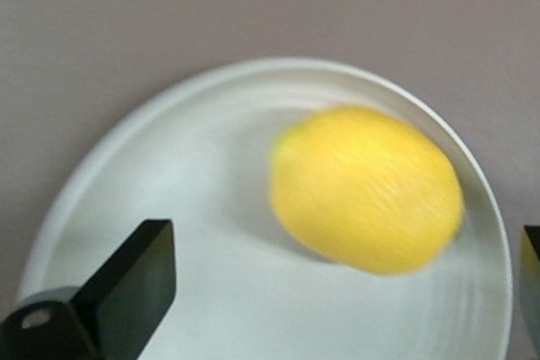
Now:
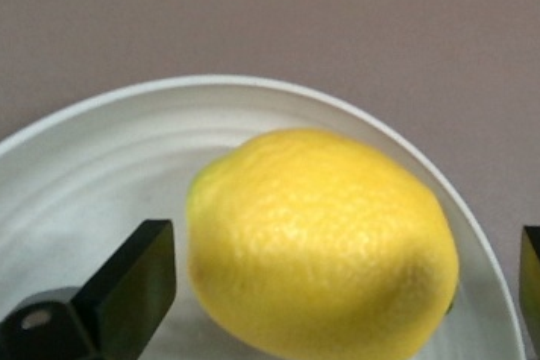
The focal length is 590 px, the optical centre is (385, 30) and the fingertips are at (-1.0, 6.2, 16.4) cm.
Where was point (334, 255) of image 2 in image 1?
[371, 202]
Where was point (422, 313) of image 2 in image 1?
[433, 244]
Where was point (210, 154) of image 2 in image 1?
[288, 113]
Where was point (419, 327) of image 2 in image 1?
[431, 252]
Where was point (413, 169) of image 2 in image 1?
[440, 133]
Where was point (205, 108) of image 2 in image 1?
[283, 81]
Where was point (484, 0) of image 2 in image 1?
out of view
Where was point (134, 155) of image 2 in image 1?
[234, 114]
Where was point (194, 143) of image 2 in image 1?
[276, 104]
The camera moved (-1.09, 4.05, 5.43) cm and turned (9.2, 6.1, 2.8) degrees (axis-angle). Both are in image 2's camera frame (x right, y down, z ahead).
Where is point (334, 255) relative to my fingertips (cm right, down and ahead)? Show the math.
In image 1: (371, 202)
Lens distortion: small
With the camera's turn undone = (371, 202) rotated by (-9.2, -6.1, -2.8) degrees = (316, 315)
Shift in y = 315 − 255 = 60 px
Pixels from centre = 315 − 30 = 285 px
Depth = (focal length × move down − pixels from centre × move ahead) / shift = (590 × 4.05 − 285 × 5.43) / 60 = (2389.5 − 1547.55) / 60 = 841.95 / 60 = 14.0 cm
Right of the camera = (x − centre x) × depth / focal length = (334 − 385) × 14.0 / 590 = -1.2 cm
Down from the camera = (y − centre y) × depth / focal length = (255 − 30) × 14.0 / 590 = 5.3 cm
Offset = (right, down, depth) − fingertips = (-1.2, 5.3, 14.0) − (-1.0, 6.2, 16.4) = (-0.2, -0.9, -2.4) cm
Between the fingers? maybe
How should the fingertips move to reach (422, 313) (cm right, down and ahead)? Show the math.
In image 1: (433, 244)
Lens distortion: small
With the camera's turn undone = (433, 244) rotated by (-9.2, -6.1, -2.8) degrees = (385, 356)
Shift in y = 356 − 313 = 43 px
Pixels from centre = 356 − 30 = 326 px
Depth = (focal length × move down − pixels from centre × move ahead) / shift = (590 × 4.05 − 326 × 5.43) / 43 = (2389.5 − 1770.18) / 43 = 619.32 / 43 = 14.4 cm
Right of the camera = (x − centre x) × depth / focal length = (422 − 385) × 14.4 / 590 = 0.9 cm
Down from the camera = (y − centre y) × depth / focal length = (313 − 30) × 14.4 / 590 = 6.9 cm
Offset = (right, down, depth) − fingertips = (0.9, 6.9, 14.4) − (-1.0, 6.2, 16.4) = (1.9, 0.7, -2.0) cm
Between the fingers? yes
